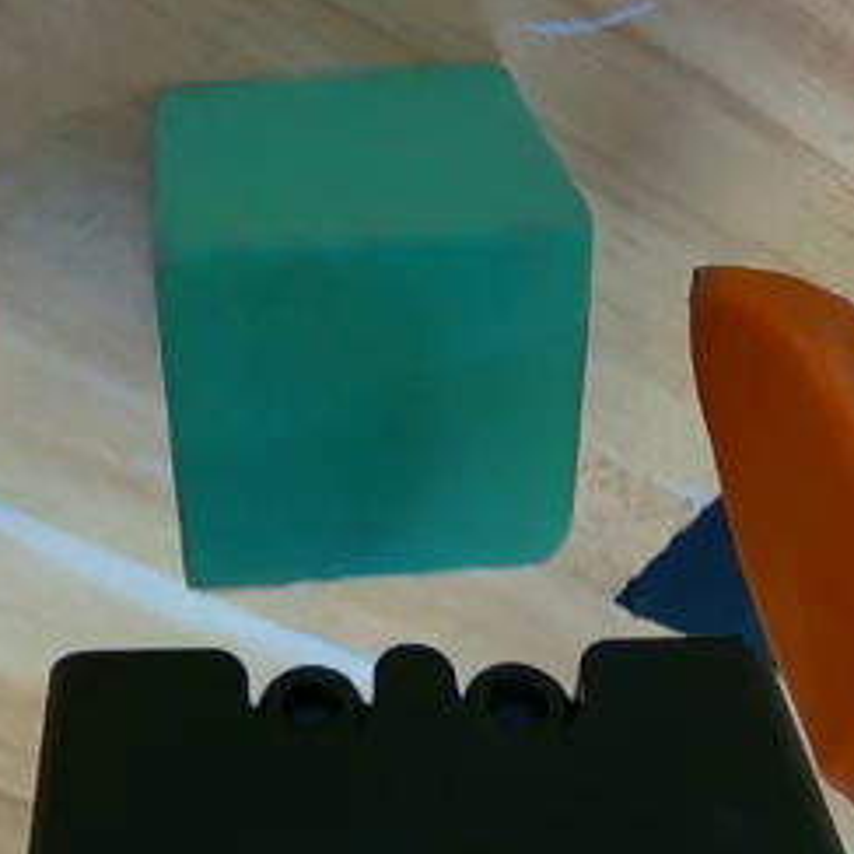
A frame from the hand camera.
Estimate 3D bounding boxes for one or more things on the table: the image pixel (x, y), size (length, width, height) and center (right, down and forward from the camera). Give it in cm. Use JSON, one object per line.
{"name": "green cube", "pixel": [372, 285], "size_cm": [3.9, 3.9, 4.1], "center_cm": [-0.8, -1.4, 14.9]}

